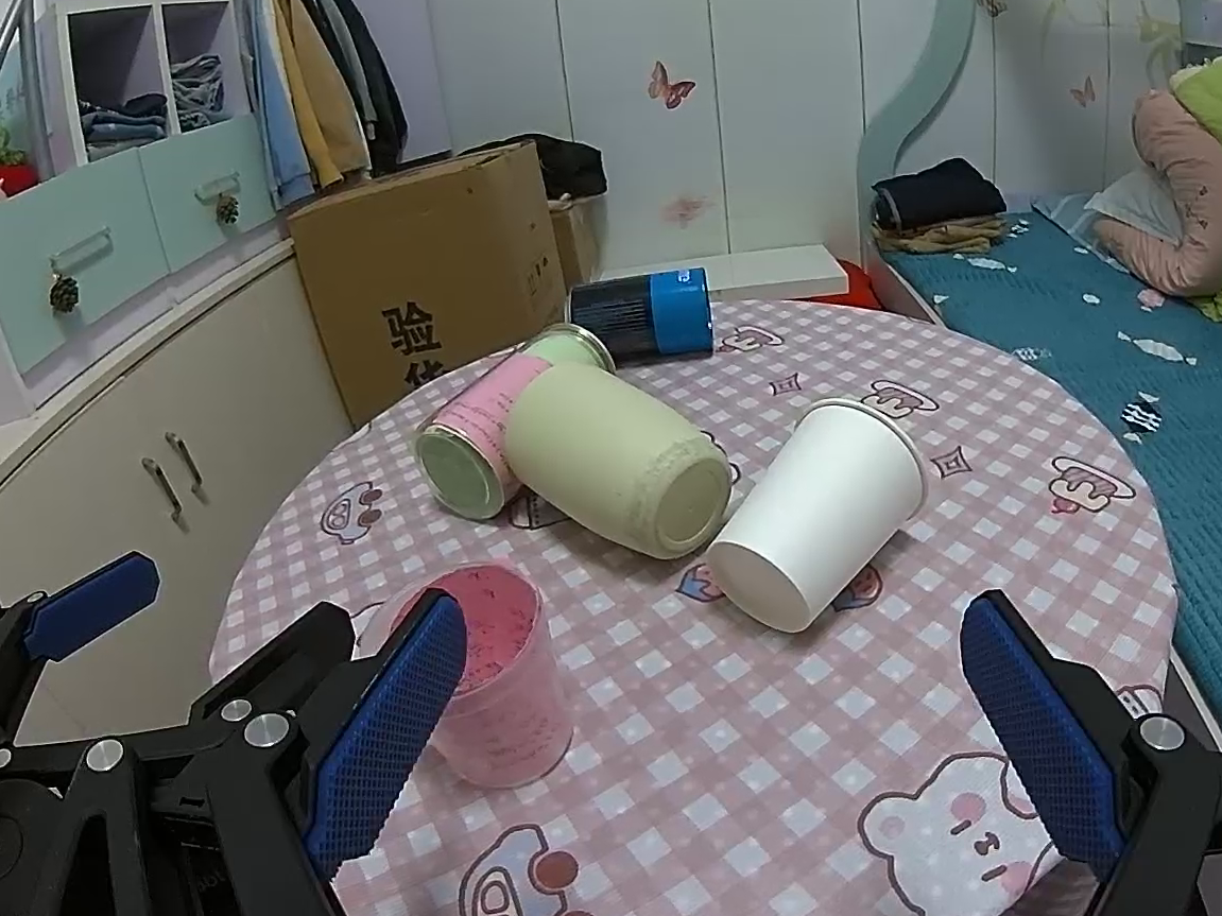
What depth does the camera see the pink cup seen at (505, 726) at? 19.4 cm
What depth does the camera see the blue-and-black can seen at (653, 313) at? 49.2 cm
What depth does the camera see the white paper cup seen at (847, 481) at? 26.7 cm
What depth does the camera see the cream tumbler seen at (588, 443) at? 30.6 cm
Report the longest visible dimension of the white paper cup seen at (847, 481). 10.4 cm
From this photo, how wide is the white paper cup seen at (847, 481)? 5.7 cm
